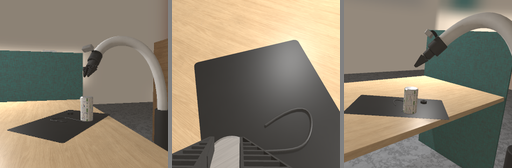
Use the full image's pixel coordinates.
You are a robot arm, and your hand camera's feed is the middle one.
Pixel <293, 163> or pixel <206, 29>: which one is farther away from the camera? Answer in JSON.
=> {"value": "pixel <206, 29>"}
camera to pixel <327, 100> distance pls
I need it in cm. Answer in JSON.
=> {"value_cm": 41.1}
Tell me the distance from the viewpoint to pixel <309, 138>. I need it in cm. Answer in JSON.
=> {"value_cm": 36.2}
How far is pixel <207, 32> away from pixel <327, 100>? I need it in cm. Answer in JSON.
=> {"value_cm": 39.3}
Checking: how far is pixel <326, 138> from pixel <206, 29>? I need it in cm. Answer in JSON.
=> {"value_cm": 45.1}
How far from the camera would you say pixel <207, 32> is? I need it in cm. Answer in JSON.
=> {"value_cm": 55.5}
